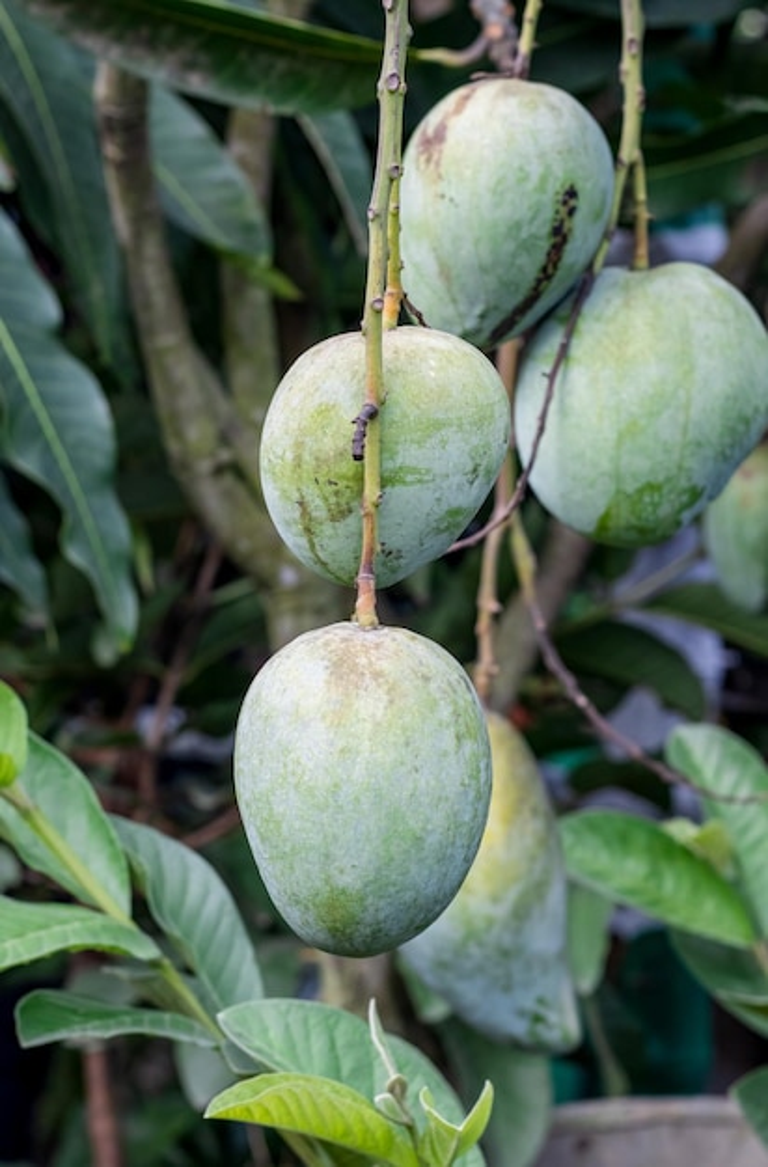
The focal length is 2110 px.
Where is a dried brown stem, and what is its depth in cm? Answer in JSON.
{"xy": [494, 550], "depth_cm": 70.9}
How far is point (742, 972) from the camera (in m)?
0.913
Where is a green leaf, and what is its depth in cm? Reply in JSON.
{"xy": [334, 1052], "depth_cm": 67.2}
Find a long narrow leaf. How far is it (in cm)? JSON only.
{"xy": [97, 1020], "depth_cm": 66.5}
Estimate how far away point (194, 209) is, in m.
0.983
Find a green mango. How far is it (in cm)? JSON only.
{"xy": [506, 918], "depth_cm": 74.8}
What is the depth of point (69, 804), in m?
0.696
